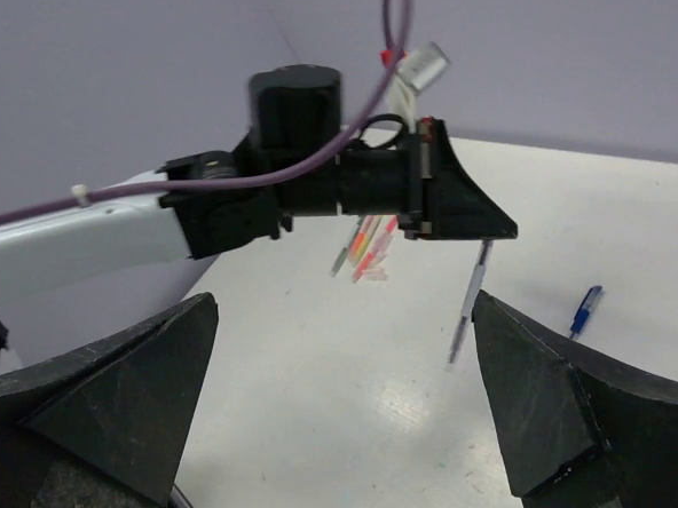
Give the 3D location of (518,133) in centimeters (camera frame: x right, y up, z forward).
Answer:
(28.9, 19.5, 71.0)

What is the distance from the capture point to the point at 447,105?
2.503 feet

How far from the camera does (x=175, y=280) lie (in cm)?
87.9

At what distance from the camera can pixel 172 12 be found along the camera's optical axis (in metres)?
0.746

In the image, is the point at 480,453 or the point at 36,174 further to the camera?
the point at 36,174

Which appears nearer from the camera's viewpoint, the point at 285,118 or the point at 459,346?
the point at 285,118

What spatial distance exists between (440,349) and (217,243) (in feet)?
1.092

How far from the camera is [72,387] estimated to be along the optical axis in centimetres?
8.0

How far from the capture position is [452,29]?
2.083ft

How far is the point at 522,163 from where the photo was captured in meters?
0.688

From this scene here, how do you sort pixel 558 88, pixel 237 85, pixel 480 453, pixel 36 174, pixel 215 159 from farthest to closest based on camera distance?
pixel 237 85, pixel 36 174, pixel 558 88, pixel 480 453, pixel 215 159

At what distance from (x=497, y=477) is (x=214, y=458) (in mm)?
375

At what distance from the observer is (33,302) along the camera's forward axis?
2.358 feet

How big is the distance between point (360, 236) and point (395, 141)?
37.9 cm

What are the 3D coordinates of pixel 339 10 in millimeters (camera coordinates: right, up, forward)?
(1, 407, 745)

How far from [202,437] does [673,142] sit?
0.758m

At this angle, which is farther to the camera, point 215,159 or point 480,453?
point 480,453

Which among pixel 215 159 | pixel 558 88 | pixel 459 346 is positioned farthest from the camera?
pixel 558 88

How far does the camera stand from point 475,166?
2.396ft

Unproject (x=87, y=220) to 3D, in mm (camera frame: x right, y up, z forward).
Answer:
(-177, 24, 322)

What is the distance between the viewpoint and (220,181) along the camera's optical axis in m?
0.330

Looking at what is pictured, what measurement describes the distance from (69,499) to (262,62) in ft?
3.001

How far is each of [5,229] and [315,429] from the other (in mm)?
407
